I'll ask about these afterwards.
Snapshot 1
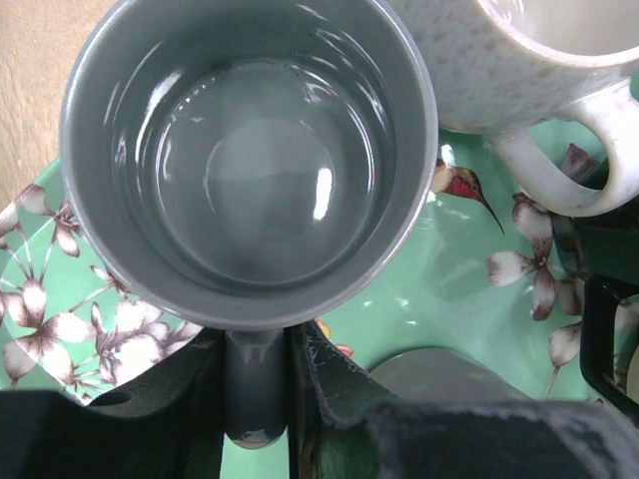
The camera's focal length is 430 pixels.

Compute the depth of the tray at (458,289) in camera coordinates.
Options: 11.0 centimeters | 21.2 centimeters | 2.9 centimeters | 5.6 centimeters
21.2 centimeters
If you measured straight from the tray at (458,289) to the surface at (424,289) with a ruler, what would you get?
1.7 centimeters.
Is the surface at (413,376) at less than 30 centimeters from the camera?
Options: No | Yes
Yes
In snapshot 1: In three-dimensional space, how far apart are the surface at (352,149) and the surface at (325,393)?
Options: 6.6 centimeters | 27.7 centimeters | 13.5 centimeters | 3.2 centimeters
6.6 centimeters
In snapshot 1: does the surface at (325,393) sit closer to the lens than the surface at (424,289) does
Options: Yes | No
Yes
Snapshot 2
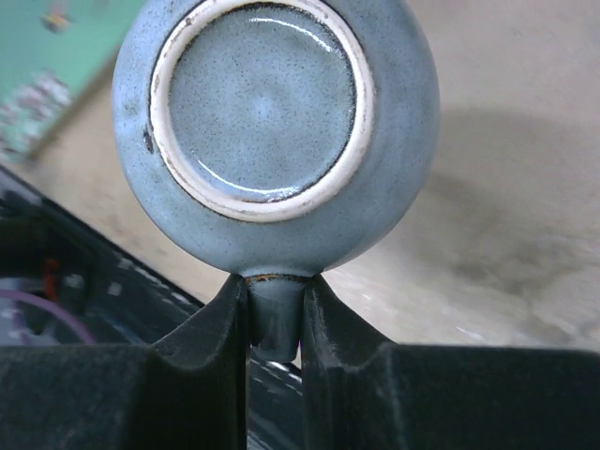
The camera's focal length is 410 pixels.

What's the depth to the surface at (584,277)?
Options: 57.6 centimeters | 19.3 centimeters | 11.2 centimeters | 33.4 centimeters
19.3 centimeters
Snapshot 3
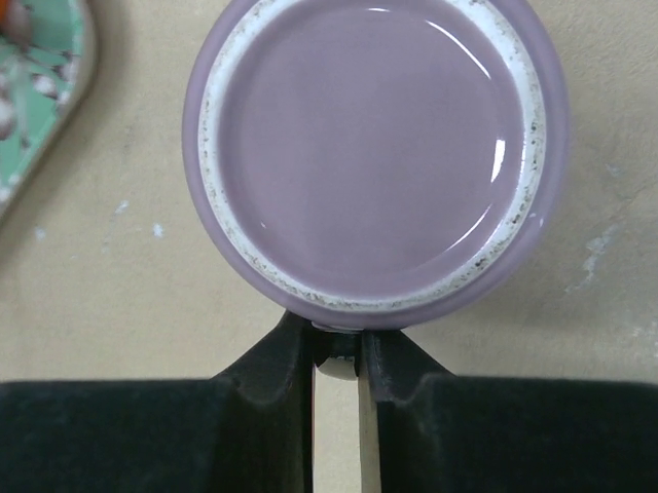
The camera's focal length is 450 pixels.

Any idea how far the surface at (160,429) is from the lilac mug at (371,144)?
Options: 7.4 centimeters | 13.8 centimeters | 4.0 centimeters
7.4 centimeters
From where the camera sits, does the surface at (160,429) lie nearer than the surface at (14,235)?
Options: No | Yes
Yes
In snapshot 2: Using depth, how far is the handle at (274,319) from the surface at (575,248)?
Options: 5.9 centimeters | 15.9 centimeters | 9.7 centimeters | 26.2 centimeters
15.9 centimeters
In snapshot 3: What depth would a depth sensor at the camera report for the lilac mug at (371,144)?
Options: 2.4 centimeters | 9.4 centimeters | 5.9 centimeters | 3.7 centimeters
9.4 centimeters
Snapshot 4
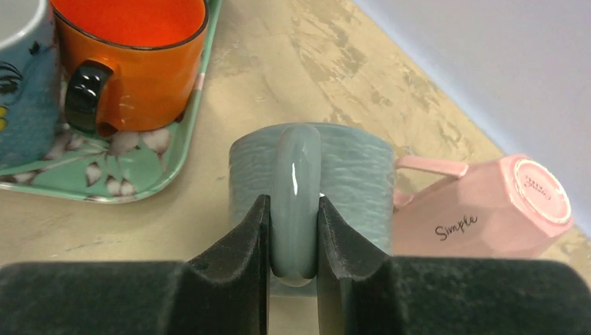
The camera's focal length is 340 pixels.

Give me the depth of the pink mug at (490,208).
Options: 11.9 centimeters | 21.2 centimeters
21.2 centimeters
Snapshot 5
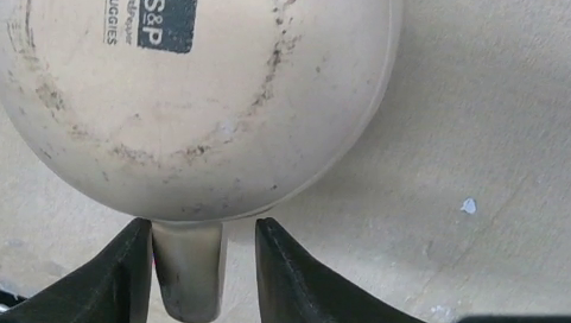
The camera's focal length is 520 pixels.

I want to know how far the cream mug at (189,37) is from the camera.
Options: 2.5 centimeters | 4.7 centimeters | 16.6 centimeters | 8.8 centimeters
8.8 centimeters
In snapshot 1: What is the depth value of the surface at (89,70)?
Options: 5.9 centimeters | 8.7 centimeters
8.7 centimeters
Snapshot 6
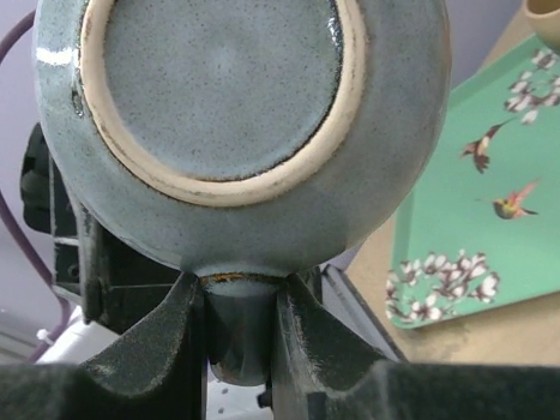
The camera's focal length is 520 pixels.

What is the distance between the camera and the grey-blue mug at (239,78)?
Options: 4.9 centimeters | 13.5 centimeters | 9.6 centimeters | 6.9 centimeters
9.6 centimeters
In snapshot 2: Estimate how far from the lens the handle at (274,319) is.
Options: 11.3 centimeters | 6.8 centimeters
11.3 centimeters
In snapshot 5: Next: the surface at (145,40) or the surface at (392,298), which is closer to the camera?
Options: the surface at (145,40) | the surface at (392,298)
the surface at (145,40)
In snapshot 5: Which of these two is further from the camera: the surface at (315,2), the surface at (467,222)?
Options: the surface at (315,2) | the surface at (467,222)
the surface at (467,222)
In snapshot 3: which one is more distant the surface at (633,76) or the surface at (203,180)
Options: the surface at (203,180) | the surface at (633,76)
the surface at (633,76)
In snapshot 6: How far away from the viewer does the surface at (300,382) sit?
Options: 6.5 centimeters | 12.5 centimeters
6.5 centimeters
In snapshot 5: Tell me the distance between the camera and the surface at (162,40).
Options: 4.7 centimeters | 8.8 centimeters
8.8 centimeters
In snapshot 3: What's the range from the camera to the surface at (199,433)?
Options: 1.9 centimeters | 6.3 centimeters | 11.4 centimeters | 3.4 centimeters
3.4 centimeters
